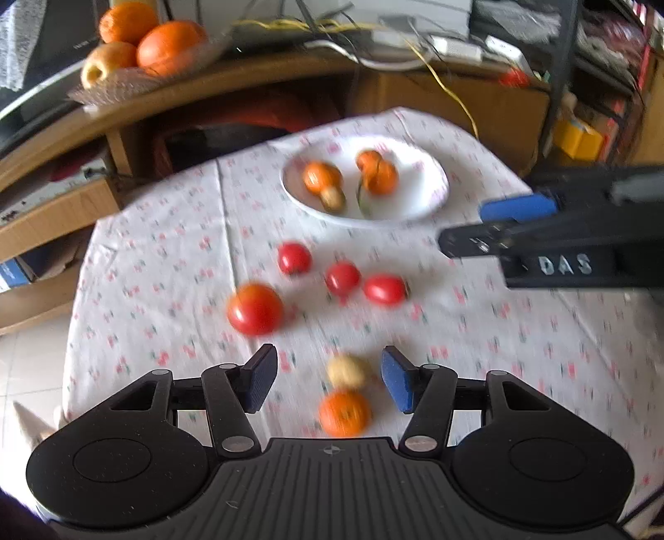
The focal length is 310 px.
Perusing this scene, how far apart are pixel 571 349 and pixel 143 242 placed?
1.498 feet

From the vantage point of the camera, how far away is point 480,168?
0.388 meters

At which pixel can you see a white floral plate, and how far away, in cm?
[432,183], 32.8 cm

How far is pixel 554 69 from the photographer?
0.453m

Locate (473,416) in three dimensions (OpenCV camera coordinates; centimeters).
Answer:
(10.3, 9.8, 19.3)

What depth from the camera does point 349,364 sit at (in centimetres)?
20.0

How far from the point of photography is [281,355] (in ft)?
0.747

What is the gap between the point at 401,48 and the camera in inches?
18.00

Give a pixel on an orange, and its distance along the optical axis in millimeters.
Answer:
[345,413], 178 millimeters

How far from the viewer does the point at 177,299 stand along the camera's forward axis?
0.848 ft

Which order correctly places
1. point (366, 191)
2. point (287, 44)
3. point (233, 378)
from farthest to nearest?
point (287, 44) → point (366, 191) → point (233, 378)

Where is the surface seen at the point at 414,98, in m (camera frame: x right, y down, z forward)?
(0.139, -0.303, 0.440)

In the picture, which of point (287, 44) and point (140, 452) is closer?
point (140, 452)

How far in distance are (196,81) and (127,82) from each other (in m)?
0.089

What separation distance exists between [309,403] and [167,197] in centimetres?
32.2

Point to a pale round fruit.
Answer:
(347, 372)

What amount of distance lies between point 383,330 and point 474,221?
180mm

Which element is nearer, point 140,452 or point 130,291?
point 140,452

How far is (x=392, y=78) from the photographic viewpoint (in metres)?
0.408

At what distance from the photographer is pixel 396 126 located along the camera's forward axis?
430 mm
